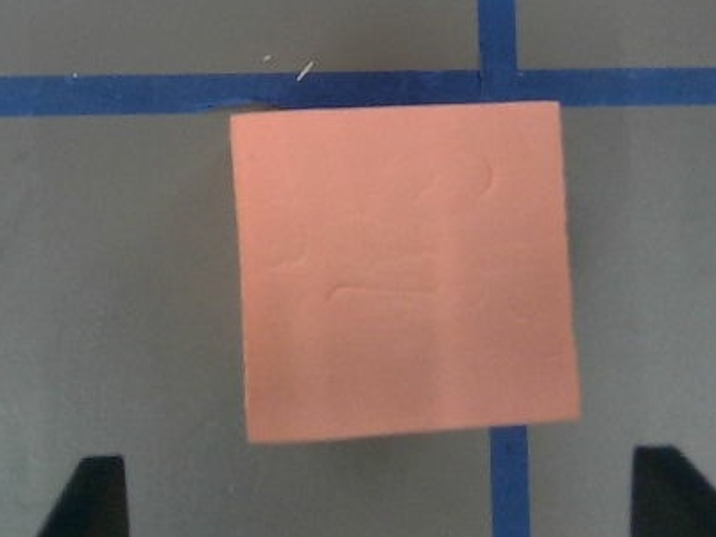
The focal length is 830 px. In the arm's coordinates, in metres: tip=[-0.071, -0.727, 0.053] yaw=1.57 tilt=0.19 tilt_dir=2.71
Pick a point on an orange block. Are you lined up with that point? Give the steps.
Orange block: pixel (405, 271)
Where the gripper would land: (345, 414)
Gap right in the picture ≈ 0.005 m
Gap up in the picture ≈ 0.039 m
Picture right, in the arm's axes = (cos(yaw), sin(yaw)) = (cos(1.57), sin(1.57)) = (0.001, 1.000)
Picture up, in the arm's axes = (-sin(yaw), cos(yaw)) = (-1.000, 0.001)
Move = gap right · picture right + gap up · picture up = 0.005 · (0.001, 1.000) + 0.039 · (-1.000, 0.001) = (-0.039, 0.005) m
Target = tip + move = (-0.071, -0.727) + (-0.039, 0.005) = (-0.110, -0.722) m
Distance to move = √((-0.039)² + 0.005²) = 0.039 m
Lined up (within 0.02 m)? 0.039 ≥ 0.02, so no
